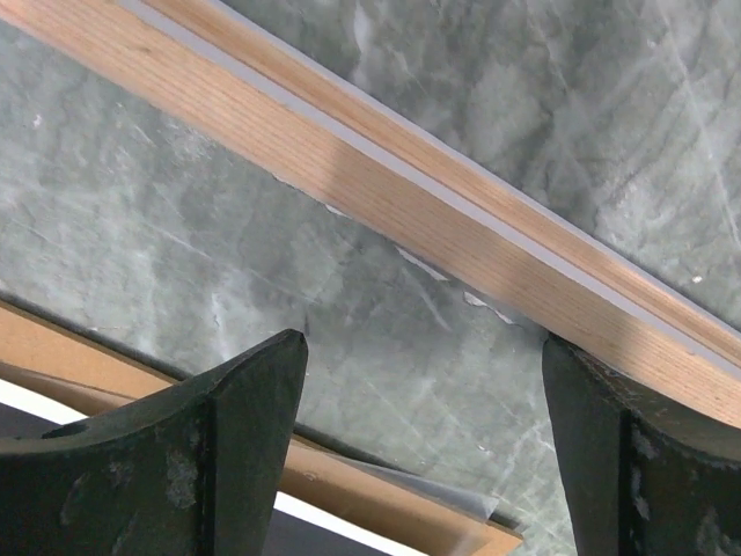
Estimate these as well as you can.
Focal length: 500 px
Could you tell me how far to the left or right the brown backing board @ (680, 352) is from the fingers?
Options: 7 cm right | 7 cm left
7 cm right
